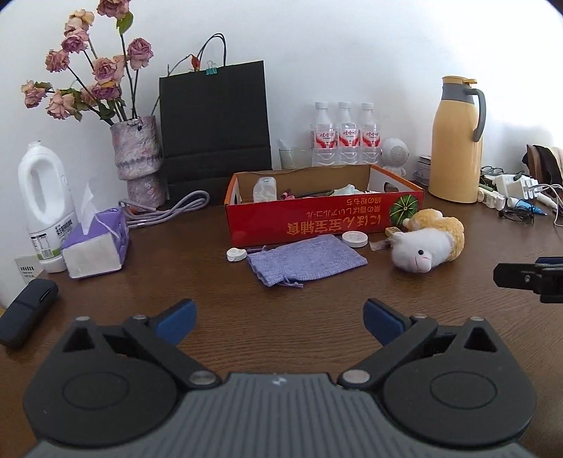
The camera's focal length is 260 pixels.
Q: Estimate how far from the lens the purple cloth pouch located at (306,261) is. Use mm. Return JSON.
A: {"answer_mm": 343}
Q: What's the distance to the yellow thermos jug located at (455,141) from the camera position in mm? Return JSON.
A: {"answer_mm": 487}
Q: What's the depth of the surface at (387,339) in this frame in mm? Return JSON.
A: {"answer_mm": 102}
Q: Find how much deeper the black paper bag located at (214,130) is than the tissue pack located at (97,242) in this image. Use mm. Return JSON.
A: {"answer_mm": 221}
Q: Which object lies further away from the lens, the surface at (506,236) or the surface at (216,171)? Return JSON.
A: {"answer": "surface at (216,171)"}
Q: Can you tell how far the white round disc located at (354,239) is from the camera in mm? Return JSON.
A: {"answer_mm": 390}
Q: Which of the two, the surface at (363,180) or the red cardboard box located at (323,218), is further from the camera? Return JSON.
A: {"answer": "surface at (363,180)"}
